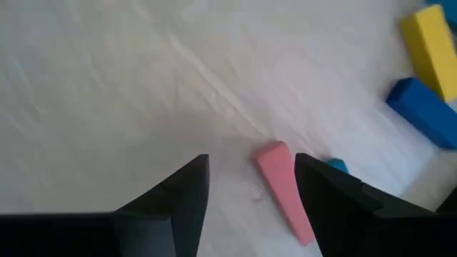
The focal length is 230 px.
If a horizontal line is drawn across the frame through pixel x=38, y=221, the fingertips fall above it.
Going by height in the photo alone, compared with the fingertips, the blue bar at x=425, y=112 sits higher.
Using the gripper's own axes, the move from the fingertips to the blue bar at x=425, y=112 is 14.9 cm right, 0.3 cm up and 8.4 cm forward.
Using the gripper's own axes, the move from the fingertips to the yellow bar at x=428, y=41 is 15.0 cm right, 5.6 cm up and 10.3 cm forward.
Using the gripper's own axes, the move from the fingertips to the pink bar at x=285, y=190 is 3.0 cm right, 4.5 cm down and 4.5 cm forward.
